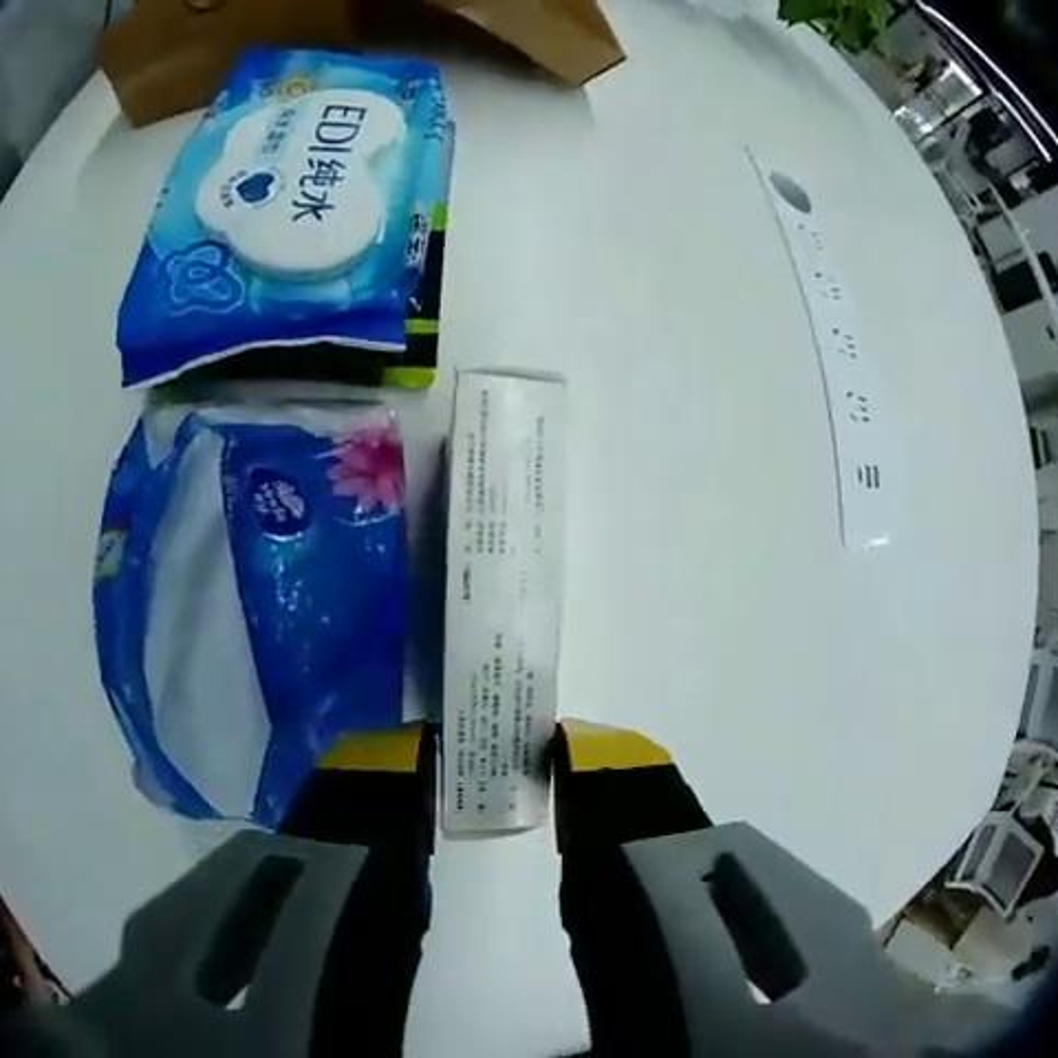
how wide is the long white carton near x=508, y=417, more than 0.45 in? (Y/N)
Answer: Y
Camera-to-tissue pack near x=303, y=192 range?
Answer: ~4.9 in
